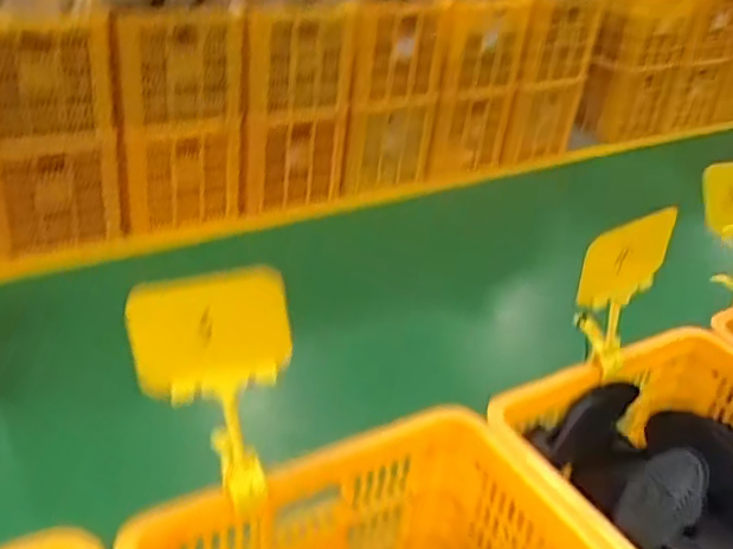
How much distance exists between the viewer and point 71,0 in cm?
230.4

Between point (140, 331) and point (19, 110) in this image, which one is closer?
point (140, 331)

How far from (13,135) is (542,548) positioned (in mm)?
2099

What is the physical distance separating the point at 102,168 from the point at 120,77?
313mm

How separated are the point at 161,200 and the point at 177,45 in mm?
588

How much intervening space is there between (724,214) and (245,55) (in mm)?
2048

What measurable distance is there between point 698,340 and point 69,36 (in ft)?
6.701

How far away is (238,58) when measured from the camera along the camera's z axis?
8.917ft

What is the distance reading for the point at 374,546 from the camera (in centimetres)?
94.5

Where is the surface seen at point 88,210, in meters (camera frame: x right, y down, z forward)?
(-0.952, -0.221, 2.553)

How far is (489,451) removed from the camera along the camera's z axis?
0.830m

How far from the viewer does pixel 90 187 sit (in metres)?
2.514

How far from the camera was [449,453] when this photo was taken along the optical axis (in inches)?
34.39

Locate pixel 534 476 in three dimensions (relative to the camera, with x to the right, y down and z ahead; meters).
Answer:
(0.180, 0.216, 0.797)

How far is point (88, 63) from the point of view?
7.744 ft

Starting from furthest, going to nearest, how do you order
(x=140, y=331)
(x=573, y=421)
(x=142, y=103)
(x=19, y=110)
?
(x=142, y=103)
(x=19, y=110)
(x=573, y=421)
(x=140, y=331)

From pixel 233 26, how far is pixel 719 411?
2.143 meters

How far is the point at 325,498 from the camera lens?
0.825 m

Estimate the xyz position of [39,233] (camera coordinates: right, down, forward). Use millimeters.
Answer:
(-1092, -136, 2492)

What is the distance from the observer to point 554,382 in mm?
928

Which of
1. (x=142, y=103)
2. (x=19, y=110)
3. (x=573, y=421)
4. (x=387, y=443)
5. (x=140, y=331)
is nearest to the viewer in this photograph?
(x=140, y=331)

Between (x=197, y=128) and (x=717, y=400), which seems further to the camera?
(x=197, y=128)

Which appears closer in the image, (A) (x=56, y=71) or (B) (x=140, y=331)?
(B) (x=140, y=331)
